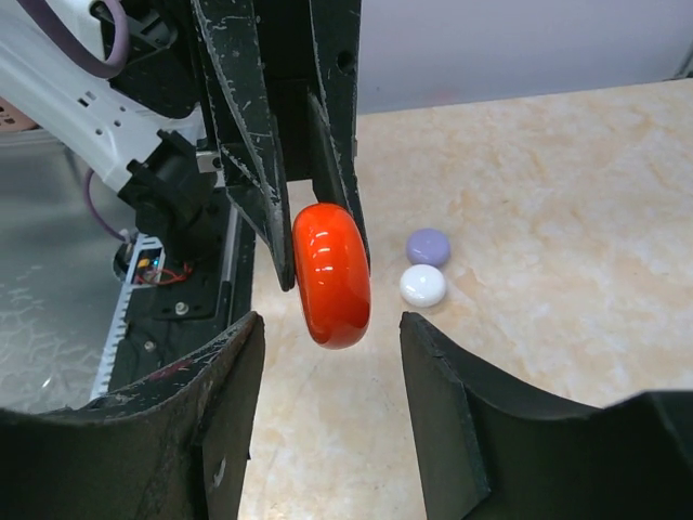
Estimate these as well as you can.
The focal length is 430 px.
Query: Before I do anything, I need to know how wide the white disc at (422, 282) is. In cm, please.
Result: Approximately 5 cm
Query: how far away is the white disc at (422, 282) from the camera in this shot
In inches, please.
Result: Approximately 18 in
